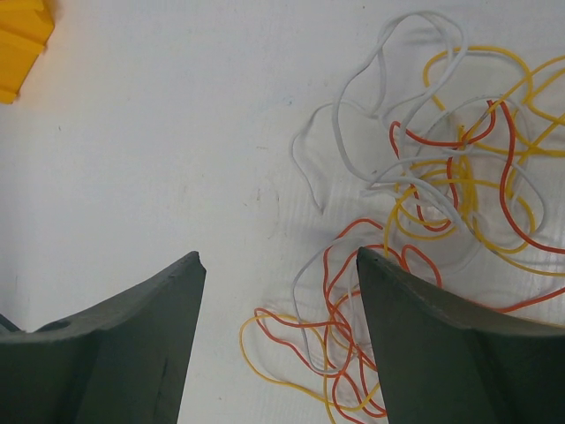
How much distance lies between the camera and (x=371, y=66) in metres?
0.205

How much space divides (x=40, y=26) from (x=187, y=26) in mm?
233

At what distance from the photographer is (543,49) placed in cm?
16.1

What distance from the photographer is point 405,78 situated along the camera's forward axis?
0.194 meters

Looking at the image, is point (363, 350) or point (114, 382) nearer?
point (114, 382)

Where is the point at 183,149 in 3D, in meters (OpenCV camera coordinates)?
(-0.085, -0.056, 0.290)

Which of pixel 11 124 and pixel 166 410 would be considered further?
pixel 11 124

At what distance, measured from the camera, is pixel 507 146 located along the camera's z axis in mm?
168

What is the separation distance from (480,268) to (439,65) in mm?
110

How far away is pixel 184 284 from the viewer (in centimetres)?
12.0

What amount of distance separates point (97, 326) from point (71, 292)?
1.240ft

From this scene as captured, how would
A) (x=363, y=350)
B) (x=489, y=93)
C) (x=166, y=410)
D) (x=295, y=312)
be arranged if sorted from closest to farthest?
(x=166, y=410) < (x=489, y=93) < (x=363, y=350) < (x=295, y=312)

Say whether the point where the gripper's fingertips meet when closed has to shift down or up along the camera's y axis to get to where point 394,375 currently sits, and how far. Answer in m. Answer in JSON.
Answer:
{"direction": "down", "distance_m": 0.031}

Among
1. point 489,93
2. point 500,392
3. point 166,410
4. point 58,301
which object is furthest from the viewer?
point 58,301

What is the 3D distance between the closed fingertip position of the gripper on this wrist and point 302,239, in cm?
8.1

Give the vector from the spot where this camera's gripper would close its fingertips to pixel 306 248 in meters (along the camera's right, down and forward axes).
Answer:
(0.017, 0.003, 0.079)

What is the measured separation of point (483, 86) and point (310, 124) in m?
0.099

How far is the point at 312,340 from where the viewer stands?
8.89 inches

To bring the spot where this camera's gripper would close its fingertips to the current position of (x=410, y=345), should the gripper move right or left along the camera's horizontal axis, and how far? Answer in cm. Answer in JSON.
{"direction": "right", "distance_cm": 3.5}

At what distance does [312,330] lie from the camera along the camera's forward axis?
226 millimetres

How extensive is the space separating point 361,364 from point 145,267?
8.30 inches

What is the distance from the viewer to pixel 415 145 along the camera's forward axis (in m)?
0.192

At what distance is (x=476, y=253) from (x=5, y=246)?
1.897ft

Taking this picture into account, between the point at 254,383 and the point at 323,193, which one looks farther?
the point at 254,383

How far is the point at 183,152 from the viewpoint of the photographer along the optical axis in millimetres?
290

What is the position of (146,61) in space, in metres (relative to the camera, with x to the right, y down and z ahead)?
(-0.127, -0.144, 0.316)

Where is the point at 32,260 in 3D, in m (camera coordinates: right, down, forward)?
(-0.323, 0.056, 0.438)
